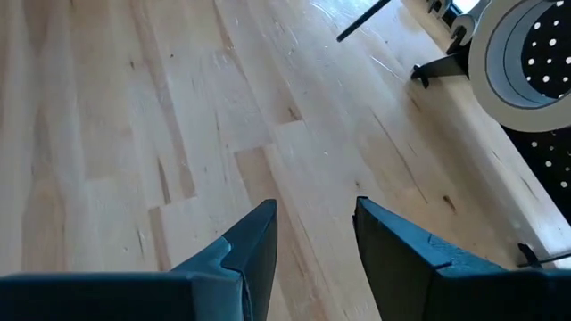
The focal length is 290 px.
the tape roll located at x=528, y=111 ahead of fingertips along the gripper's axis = 5.0 in.
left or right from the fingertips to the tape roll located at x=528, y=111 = Right.
